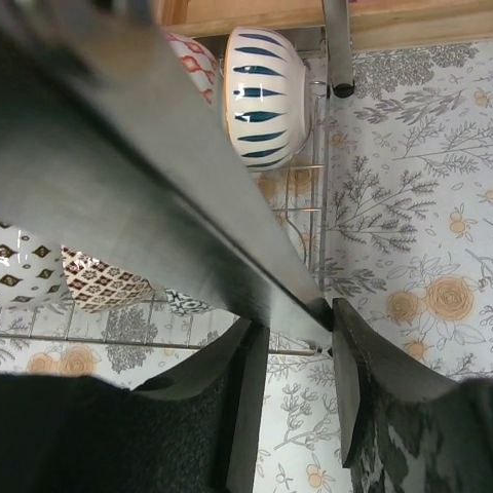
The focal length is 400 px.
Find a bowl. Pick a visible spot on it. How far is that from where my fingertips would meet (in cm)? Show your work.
Where the fingertips would meet: at (299, 301), depth ~ 14.9 cm
Bowl: at (267, 87), depth ~ 27.5 cm
Forward = object depth - fingertip depth = 27.5 - 14.9 = 12.6 cm
Right of the fingertips ~ -2.3 cm
Down from the fingertips ~ -13.1 cm
Total distance = sqrt(forward**2 + right**2 + down**2) = sqrt(12.6**2 + (-2.3)**2 + (-13.1)**2) = 18.3 cm
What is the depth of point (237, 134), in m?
0.286
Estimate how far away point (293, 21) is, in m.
0.377
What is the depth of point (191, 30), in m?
0.404
